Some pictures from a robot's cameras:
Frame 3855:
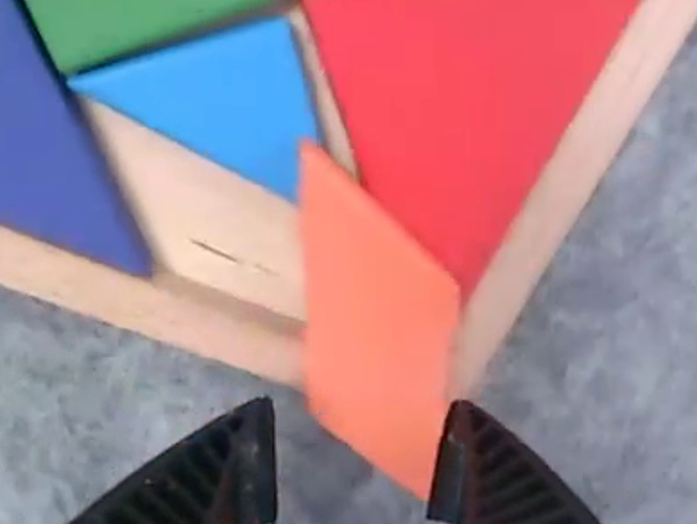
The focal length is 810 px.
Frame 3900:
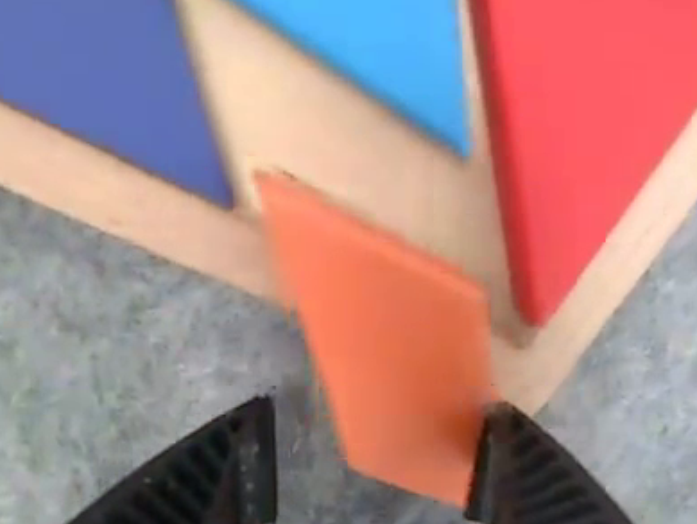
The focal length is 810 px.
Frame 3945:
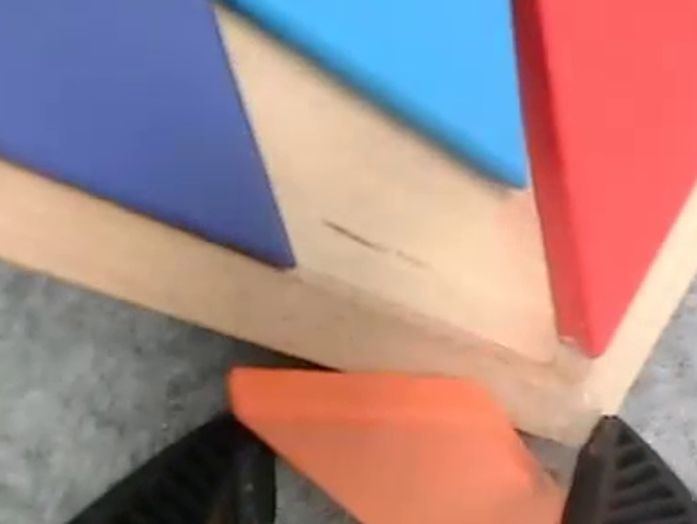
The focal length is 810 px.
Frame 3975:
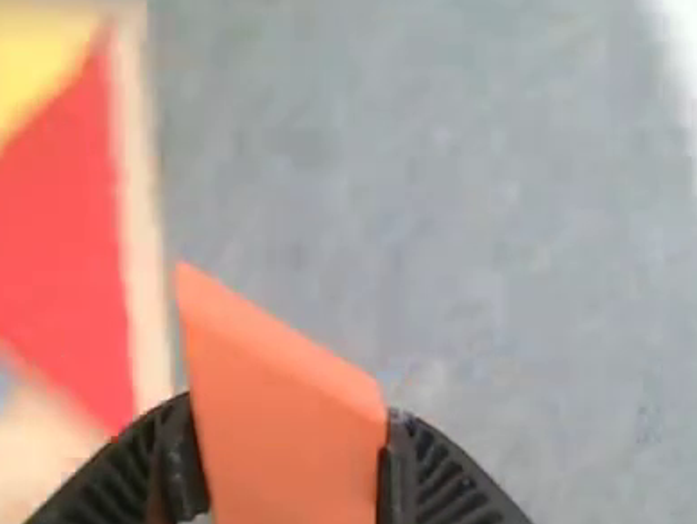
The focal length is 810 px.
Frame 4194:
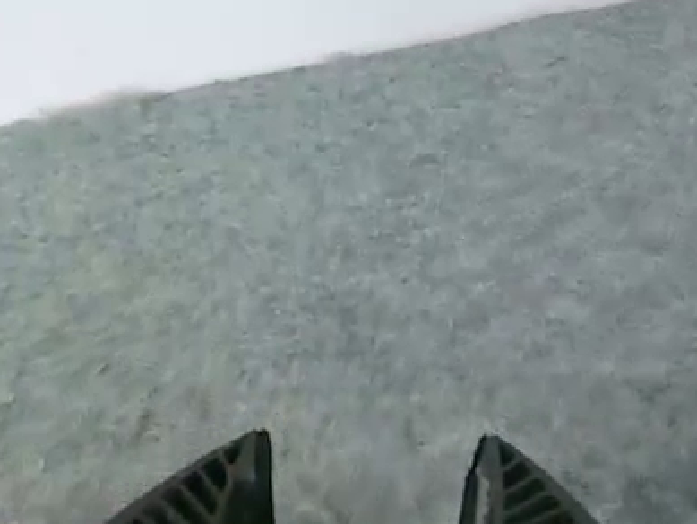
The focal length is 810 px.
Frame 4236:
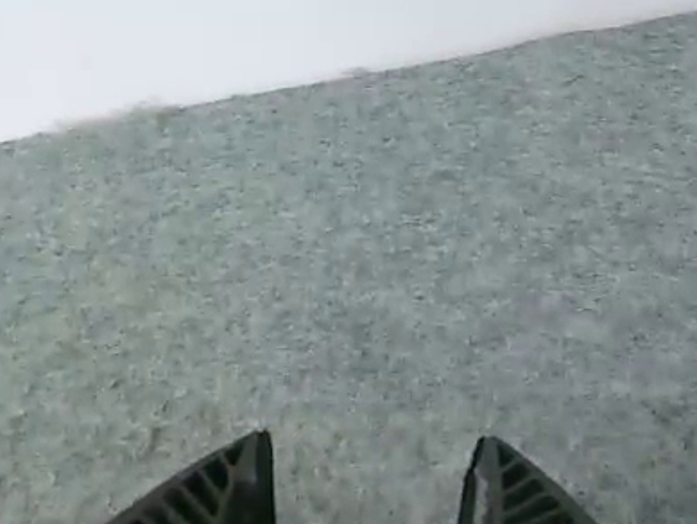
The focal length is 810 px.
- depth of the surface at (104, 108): 0.476m
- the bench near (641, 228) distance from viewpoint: 0.347m
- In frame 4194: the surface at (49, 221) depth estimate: 0.413m
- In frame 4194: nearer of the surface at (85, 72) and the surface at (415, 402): the surface at (415, 402)
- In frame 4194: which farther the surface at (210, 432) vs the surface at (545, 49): the surface at (545, 49)
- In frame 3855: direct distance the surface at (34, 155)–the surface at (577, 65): 0.087m
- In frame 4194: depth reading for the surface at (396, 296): 0.341m
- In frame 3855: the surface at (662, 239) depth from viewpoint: 0.157m
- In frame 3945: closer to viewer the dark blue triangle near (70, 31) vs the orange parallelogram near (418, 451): the dark blue triangle
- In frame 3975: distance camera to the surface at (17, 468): 0.178m
